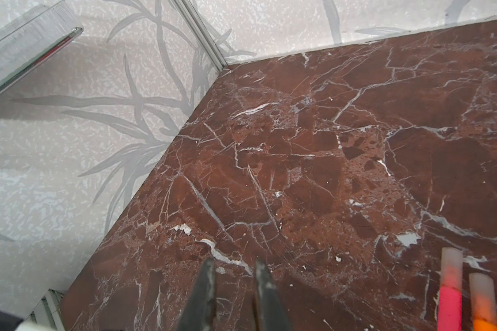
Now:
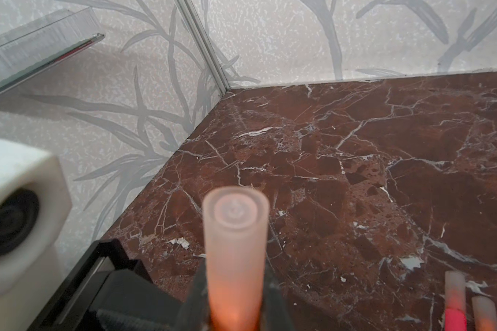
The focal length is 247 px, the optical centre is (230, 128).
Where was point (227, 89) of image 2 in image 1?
[223, 65]
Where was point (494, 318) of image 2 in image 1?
[492, 295]
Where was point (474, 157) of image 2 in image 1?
[480, 120]
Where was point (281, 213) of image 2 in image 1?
[277, 194]
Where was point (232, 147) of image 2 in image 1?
[229, 128]
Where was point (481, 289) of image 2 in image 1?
[480, 265]
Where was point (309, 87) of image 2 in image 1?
[306, 55]
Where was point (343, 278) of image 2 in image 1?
[338, 258]
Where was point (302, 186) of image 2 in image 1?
[298, 165]
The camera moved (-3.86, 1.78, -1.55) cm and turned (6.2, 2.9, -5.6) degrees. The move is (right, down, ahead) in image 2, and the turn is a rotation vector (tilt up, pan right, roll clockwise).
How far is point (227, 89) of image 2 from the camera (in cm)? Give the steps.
Same point in image 1: (223, 65)
Lens distortion: small
Corrected for the turn = (223, 65) rotated by (-6.2, -2.9, 5.6) degrees = (216, 92)
Parallax in x = 216 − 227 = -11 px
Pixels from centre = 216 − 230 = -14 px
Depth = (focal length × move right − pixels from centre × move ahead) ÷ parallax = (247 × (-3.86) − (-14) × (-1.55)) ÷ (-11) = (-953.42 − 21.7) ÷ (-11) = -975.12 ÷ (-11) = 88.6 cm
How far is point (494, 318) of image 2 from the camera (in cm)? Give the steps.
Same point in image 1: (492, 295)
Lens distortion: small, but non-square pixels can throw off triangulation
Depth ≈ 22.2 cm
